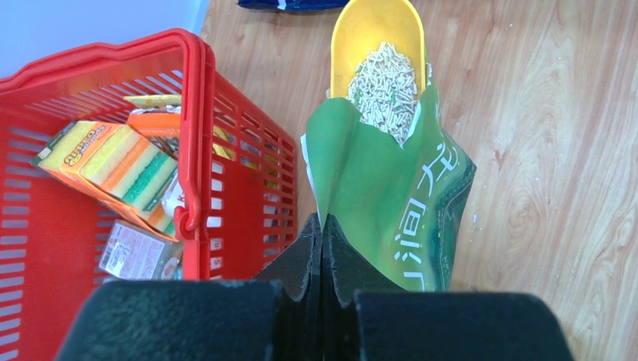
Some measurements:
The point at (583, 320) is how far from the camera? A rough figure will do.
~33 centimetres
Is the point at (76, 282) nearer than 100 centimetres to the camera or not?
yes
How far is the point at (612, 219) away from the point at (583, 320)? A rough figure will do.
~11 centimetres
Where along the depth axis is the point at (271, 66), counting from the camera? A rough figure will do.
~50 centimetres
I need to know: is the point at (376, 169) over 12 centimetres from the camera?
yes
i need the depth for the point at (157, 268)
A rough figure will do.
~40 centimetres
